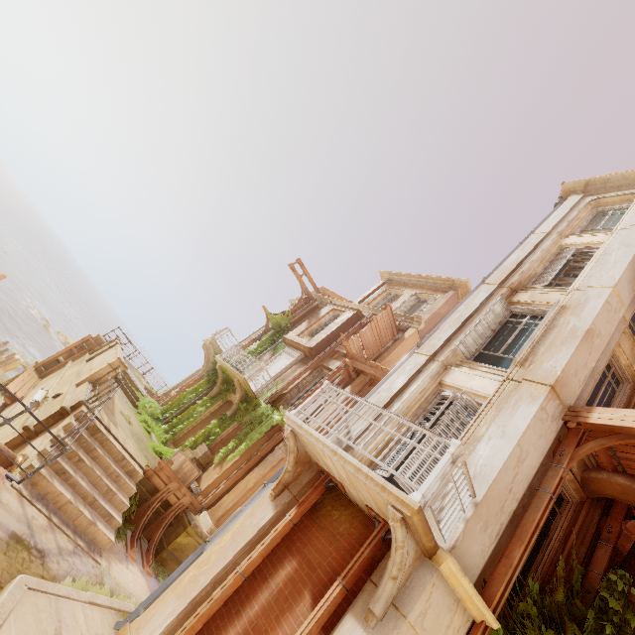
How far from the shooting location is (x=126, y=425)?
38.6ft

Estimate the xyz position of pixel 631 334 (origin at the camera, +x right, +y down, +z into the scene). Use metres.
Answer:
(8.48, 0.47, 8.57)

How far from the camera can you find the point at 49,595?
4.87 m

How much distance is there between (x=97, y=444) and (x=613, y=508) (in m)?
12.1

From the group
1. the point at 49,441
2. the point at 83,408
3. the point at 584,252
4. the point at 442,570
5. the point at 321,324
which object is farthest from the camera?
the point at 321,324

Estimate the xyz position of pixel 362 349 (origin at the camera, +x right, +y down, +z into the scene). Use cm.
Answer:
(231, 165, 1625)

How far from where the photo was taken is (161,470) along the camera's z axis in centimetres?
995

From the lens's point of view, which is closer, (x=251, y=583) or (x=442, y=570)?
(x=442, y=570)

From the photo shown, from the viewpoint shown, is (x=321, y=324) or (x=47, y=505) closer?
(x=47, y=505)

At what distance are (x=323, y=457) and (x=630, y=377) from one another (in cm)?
840

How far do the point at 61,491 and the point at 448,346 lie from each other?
9.76m

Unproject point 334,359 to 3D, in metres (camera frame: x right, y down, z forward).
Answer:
(0.92, 2.23, 16.78)

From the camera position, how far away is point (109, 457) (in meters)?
8.80

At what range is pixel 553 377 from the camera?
6375 mm

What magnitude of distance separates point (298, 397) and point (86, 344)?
12626mm

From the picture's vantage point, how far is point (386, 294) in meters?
21.0

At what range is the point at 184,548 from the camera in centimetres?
998

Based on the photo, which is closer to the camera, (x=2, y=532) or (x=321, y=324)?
(x=2, y=532)

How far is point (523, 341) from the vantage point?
8.31 meters

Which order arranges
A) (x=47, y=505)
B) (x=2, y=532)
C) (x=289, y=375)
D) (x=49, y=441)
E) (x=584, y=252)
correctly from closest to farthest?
(x=2, y=532) < (x=47, y=505) < (x=49, y=441) < (x=584, y=252) < (x=289, y=375)

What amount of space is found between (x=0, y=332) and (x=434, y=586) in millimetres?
46584

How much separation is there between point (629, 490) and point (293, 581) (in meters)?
6.22

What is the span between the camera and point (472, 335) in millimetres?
8641
